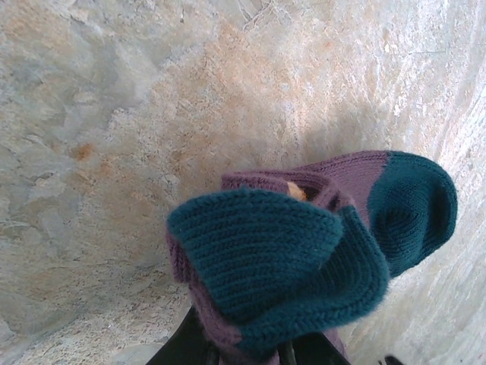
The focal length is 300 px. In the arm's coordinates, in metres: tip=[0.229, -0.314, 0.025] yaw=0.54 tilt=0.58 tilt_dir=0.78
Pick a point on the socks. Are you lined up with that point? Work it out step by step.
Socks: at (288, 258)
Where the gripper would land: (218, 257)
Offset right in the picture: about -0.001 m
Offset up in the picture: about 0.023 m
Picture right, in the arm's axes = (cos(yaw), sin(yaw)) = (cos(0.54), sin(0.54)) = (0.858, 0.514)
Picture up, in the arm's axes = (-sin(yaw), cos(yaw)) = (-0.514, 0.858)
Move = offset right * picture right + offset up * picture up = -0.001 * (0.858, 0.514) + 0.023 * (-0.514, 0.858) = (-0.013, 0.019) m
Target = tip + move = (0.229, -0.314) + (-0.013, 0.019) = (0.216, -0.295) m
Length of the move = sqrt((-0.013)^2 + 0.019^2) = 0.023 m
Lined up (within 0.02 m)? 0.023 >= 0.02, so no
